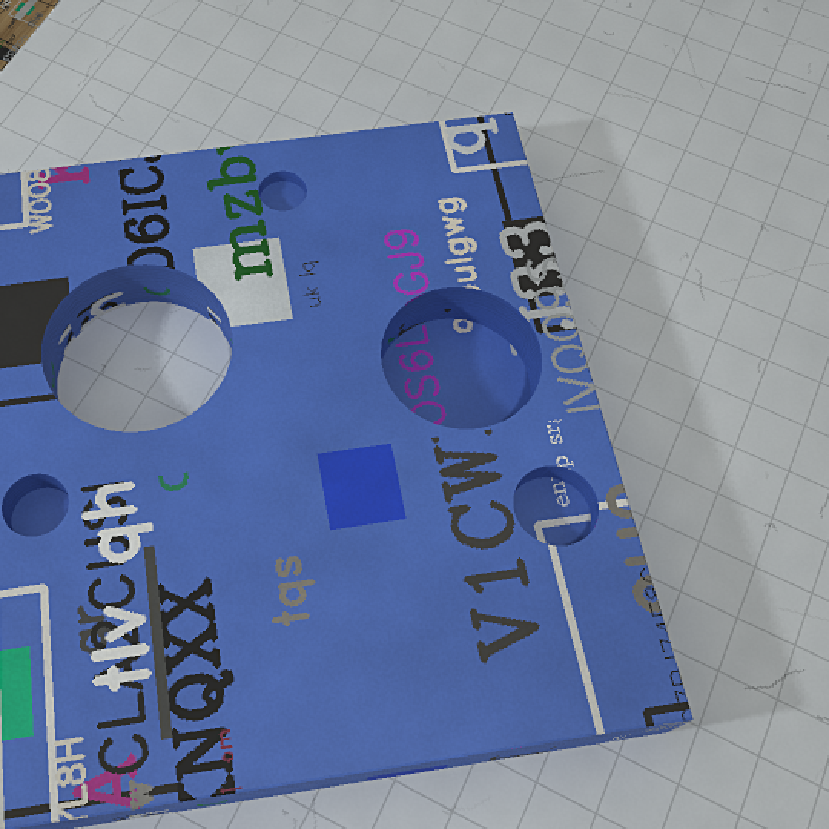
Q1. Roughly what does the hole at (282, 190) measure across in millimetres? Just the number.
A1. 14

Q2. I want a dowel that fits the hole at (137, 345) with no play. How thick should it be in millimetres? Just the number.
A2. 53

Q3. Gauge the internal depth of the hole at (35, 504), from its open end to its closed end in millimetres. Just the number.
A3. 10

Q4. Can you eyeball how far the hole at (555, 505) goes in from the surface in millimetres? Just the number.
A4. 8

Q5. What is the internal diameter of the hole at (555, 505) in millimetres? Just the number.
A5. 22

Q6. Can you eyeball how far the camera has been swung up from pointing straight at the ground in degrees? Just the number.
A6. 26

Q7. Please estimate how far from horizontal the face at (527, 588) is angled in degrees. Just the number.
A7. 0

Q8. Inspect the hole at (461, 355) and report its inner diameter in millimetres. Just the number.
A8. 44

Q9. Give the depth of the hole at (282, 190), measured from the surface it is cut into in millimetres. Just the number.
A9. 5

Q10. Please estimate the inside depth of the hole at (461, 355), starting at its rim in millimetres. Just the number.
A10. 18

